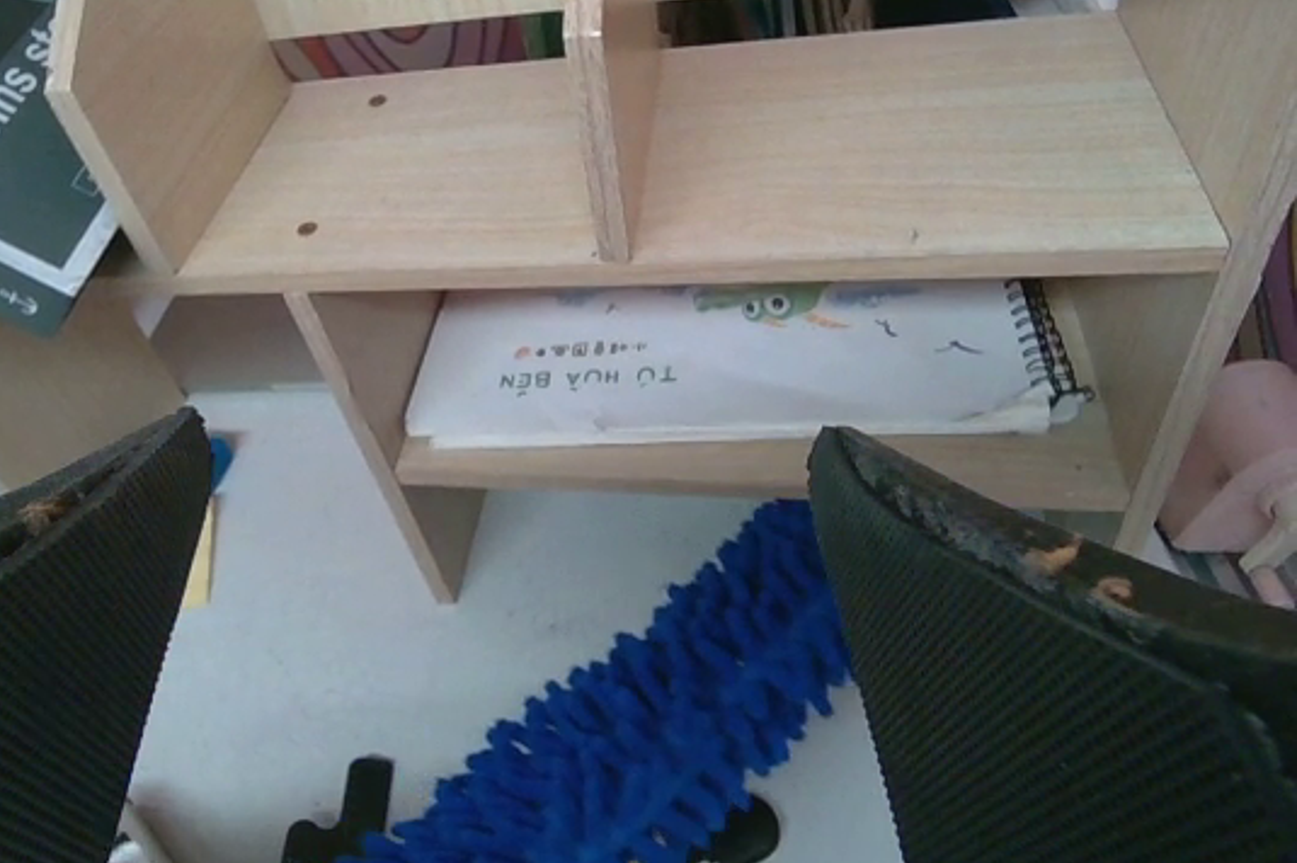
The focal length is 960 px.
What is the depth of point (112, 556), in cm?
11.5
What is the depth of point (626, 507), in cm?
56.2
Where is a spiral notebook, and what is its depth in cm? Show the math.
Position in the image: (728, 364)
Edge pixels: (423, 372), (1068, 354)
Size in the image = sqrt((1068 - 423)^2 + (372 - 354)^2) = 645 px
Physical size ≈ 29.1 cm
Depth = focal length * physical size / size in the image = 960 * 29.1 / 645 = 43.3 cm
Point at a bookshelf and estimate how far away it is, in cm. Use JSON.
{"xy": [1099, 153], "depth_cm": 32.5}
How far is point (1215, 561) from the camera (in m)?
0.483
